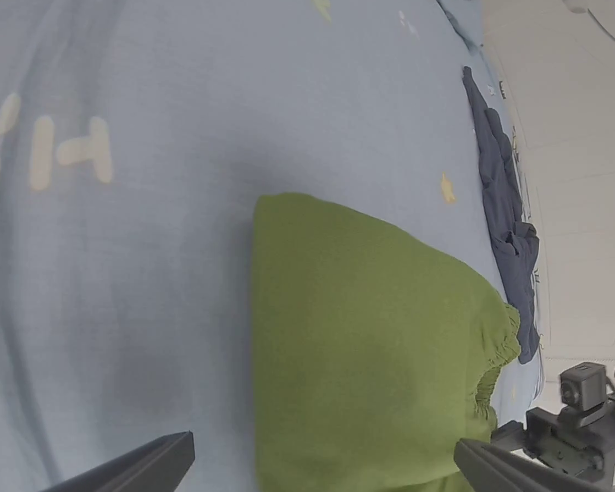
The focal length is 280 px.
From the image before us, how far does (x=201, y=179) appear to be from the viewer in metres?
0.12

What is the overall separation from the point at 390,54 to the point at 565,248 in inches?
31.35

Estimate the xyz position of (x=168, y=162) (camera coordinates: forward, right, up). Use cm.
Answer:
(11.1, -5.6, 3.5)

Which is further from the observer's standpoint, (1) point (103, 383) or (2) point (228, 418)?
(2) point (228, 418)

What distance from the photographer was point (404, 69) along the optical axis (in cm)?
28.7

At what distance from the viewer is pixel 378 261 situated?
11.7cm

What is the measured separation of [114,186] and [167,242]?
0.03 m

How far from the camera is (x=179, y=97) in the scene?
0.12 m

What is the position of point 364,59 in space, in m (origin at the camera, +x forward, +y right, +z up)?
(0.233, 0.048, 0.168)

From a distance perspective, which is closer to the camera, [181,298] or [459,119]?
[181,298]

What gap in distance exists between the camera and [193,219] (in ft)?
0.37

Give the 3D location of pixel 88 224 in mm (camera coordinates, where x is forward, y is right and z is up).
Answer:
(87, -77, 11)

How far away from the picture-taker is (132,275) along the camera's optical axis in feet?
0.31

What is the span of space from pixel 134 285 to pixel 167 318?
0.057 ft

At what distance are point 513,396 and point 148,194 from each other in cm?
64.9

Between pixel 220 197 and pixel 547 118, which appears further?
pixel 547 118

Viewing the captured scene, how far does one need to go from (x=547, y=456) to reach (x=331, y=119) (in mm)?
328

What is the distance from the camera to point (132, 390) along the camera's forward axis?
0.275ft

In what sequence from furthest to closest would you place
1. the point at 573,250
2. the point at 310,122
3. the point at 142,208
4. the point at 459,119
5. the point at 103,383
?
the point at 573,250
the point at 459,119
the point at 310,122
the point at 142,208
the point at 103,383

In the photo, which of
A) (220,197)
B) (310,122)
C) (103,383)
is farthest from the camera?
(310,122)

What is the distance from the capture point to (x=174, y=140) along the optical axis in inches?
4.49

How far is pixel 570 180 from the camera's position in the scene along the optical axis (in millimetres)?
660

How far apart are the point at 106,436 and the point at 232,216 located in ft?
0.33
